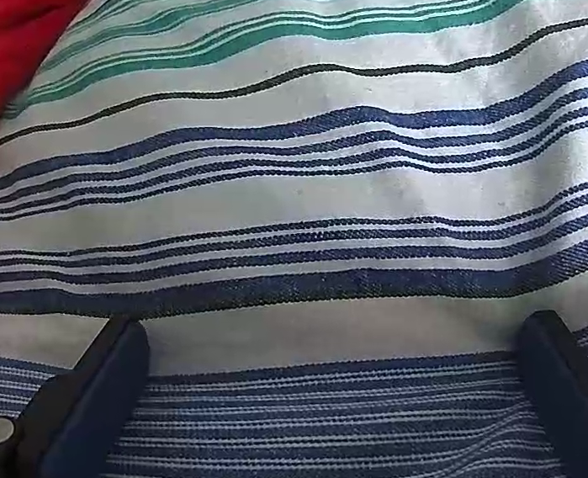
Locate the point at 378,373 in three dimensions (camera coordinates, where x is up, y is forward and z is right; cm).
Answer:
(-2.4, 9.0, 1.5)

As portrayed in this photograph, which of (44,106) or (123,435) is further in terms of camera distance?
(44,106)

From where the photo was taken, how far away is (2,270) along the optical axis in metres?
0.121

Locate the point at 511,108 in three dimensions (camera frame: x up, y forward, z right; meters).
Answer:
(0.028, 0.106, 0.049)

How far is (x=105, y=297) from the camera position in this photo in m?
0.110

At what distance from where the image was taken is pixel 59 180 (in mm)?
130

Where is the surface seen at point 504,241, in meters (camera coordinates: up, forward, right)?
(-0.001, 0.094, 0.040)

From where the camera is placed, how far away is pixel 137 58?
147 millimetres

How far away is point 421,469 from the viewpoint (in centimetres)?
8.1

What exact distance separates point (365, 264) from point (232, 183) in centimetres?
3.6

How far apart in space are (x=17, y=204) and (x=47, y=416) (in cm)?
7.9

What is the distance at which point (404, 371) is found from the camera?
89 mm

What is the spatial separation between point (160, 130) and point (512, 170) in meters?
0.086

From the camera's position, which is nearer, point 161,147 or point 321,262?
point 321,262

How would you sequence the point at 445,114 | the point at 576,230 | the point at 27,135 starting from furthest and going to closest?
the point at 27,135 > the point at 445,114 > the point at 576,230

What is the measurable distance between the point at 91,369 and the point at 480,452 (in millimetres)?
68

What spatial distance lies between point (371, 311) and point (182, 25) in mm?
108

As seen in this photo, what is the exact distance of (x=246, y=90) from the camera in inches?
5.04

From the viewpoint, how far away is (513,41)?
0.114m

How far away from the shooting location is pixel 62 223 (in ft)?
0.403

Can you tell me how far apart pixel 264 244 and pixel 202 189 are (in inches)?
0.85

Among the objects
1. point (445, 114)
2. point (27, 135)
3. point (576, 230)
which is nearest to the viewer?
point (576, 230)

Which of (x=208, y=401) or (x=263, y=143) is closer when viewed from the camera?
(x=208, y=401)
